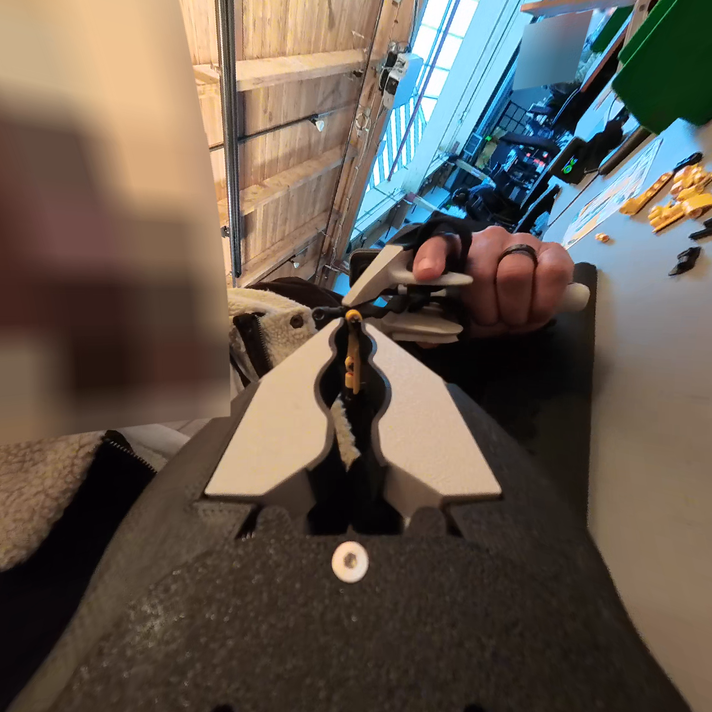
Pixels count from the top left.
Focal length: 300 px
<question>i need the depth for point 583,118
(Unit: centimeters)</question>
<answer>123.8</answer>
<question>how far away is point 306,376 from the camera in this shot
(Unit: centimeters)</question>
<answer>9.8</answer>
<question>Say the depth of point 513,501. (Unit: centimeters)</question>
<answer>6.2</answer>
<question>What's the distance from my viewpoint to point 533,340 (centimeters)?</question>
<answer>30.4</answer>
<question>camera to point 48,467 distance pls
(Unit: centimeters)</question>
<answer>20.0</answer>
